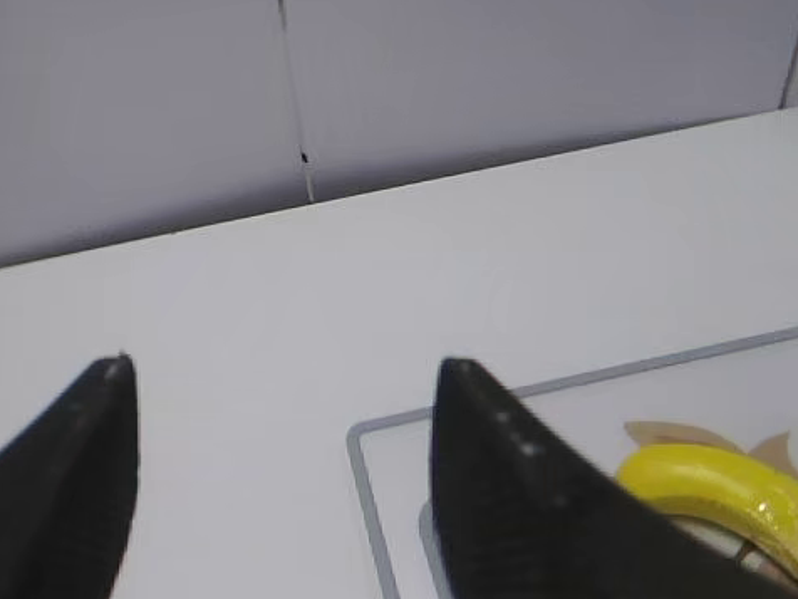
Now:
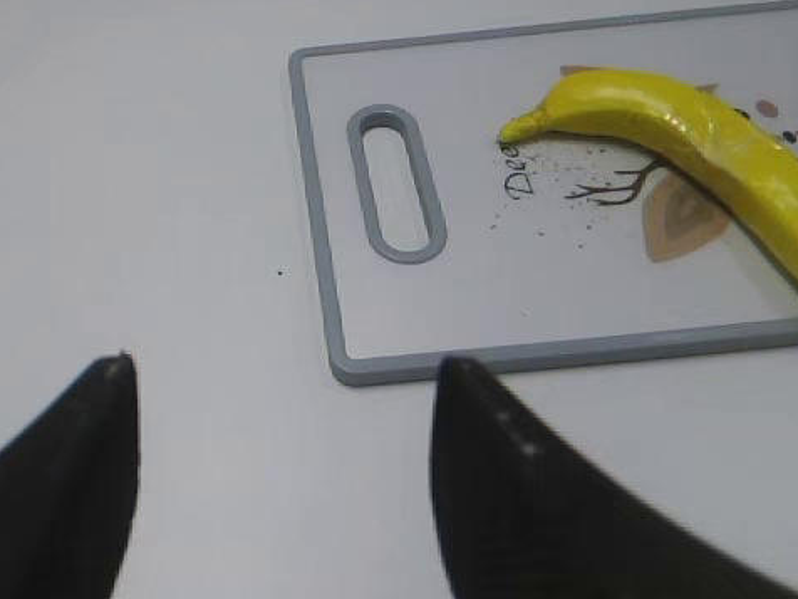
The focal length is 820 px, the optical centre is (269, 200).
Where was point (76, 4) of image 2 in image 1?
hidden
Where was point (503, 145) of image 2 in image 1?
hidden
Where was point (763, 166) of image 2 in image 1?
out of view
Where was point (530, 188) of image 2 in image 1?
hidden
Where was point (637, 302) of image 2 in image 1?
out of view
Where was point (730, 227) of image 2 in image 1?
out of view
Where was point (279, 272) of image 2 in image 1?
out of view
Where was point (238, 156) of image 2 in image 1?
[308, 564]
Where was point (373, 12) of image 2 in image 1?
[420, 364]
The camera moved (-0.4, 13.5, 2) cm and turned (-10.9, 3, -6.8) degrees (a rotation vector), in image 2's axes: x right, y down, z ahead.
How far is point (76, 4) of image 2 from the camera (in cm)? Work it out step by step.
Same point in image 1: hidden, so can't triangulate
Depth ≈ 56.7 cm
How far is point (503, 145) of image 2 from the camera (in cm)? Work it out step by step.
Same point in image 1: hidden, so can't triangulate
Depth ≈ 44.9 cm
